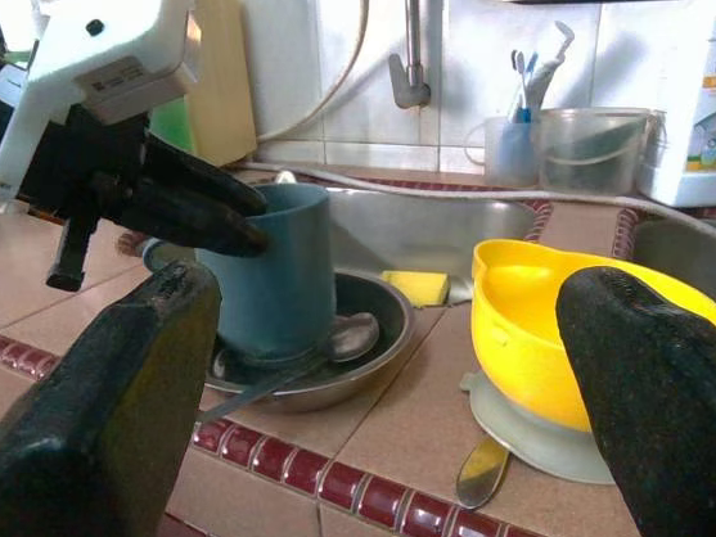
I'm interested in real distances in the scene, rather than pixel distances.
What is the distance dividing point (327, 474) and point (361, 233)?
53.2 cm

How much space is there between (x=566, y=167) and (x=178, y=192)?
18.16 inches

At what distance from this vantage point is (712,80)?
1.611ft

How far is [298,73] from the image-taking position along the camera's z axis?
31.58 inches

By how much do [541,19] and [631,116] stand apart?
0.607 ft

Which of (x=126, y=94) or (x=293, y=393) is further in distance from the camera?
(x=293, y=393)

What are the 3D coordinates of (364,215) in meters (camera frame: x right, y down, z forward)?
(0.009, -0.076, 0.736)

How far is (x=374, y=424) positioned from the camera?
0.265 m

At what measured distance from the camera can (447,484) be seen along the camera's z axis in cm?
22.7

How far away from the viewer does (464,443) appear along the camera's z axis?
0.250m

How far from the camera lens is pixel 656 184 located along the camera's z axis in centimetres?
55.7

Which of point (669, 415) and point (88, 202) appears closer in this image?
point (669, 415)

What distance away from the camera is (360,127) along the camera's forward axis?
79.1cm

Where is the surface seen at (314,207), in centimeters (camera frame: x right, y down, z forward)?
(-2.3, -3.2, 27.2)

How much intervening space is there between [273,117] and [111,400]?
0.847 meters

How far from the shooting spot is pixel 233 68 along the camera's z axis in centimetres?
77.5

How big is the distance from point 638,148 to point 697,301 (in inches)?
14.35

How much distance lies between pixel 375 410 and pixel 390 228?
1.538ft

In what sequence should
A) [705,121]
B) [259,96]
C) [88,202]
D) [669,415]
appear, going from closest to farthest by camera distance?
[669,415], [88,202], [705,121], [259,96]

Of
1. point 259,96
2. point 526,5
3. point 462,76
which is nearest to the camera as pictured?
point 526,5

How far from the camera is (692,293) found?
24.6cm

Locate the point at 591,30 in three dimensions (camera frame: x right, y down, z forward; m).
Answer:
(0.275, -0.280, 0.605)
